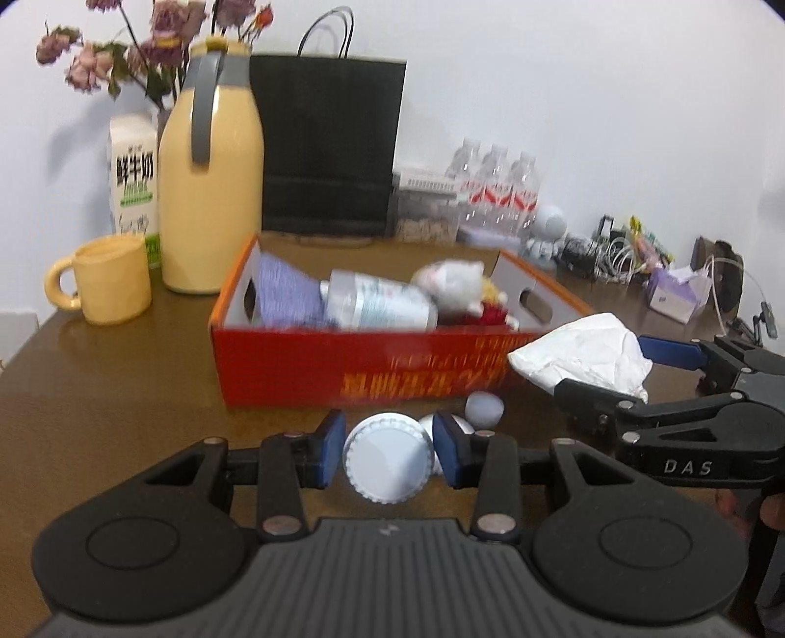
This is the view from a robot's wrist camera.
### Sorting items by how far they are from the camera, closest first, does the yellow jug come after the white ribbed plastic bottle cap at column 388, row 453?
1: no
2: yes
2: yes

### Suppose a sound pulse were emitted from the camera. Which would it hit sooner, the yellow jug or the white ribbed plastic bottle cap at column 388, row 453?
1: the yellow jug
2: the white ribbed plastic bottle cap
2: the white ribbed plastic bottle cap

### If this photo were cropped to just its right half, would most of the yellow jug survive the crop?
1: yes
2: no
2: no

### To find the yellow jug in a copy of this photo rotated 180 degrees, should you look on the left or right?
1: left
2: right
2: right

### Starting a slow downward pan at the top of the picture, which would a viewer see before the other: the yellow jug or the white ribbed plastic bottle cap at column 388, row 453?
1: the yellow jug
2: the white ribbed plastic bottle cap
1: the yellow jug

